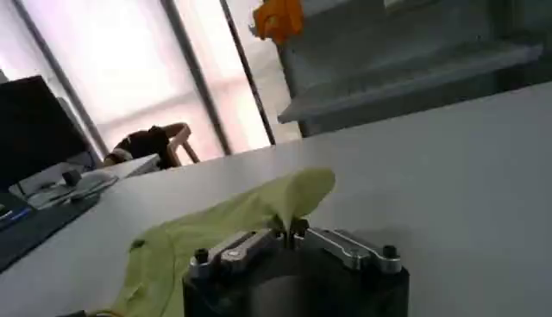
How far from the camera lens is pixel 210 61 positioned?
6.107 feet

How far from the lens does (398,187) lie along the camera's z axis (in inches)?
13.75

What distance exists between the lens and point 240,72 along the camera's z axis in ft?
6.00

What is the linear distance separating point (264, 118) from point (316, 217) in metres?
0.83

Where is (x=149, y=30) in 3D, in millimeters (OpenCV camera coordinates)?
(-871, -895, 1902)

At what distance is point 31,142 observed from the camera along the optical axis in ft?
3.41

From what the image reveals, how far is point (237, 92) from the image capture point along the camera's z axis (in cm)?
190.2

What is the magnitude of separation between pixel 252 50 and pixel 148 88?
90.6cm

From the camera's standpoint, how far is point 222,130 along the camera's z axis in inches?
81.23

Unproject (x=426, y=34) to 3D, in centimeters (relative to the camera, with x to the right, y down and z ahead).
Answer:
(65.1, -57.4, 125.0)

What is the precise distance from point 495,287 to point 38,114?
54.84 inches

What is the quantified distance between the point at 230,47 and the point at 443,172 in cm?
168.4

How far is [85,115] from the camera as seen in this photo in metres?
2.42

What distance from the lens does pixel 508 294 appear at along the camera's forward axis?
0.634ft

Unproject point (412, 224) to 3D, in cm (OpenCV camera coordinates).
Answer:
(13.3, 6.0, 28.4)

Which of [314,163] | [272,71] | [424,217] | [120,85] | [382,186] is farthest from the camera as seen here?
[120,85]

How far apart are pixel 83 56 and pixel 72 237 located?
2135 millimetres

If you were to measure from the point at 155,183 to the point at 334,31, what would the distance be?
42.65 inches

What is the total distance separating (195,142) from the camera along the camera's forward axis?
2.21 metres

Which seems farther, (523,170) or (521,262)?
(523,170)

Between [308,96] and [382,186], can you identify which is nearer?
[382,186]

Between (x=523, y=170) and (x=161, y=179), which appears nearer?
(x=523, y=170)

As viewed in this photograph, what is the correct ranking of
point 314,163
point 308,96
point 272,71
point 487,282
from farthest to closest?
point 272,71, point 308,96, point 314,163, point 487,282
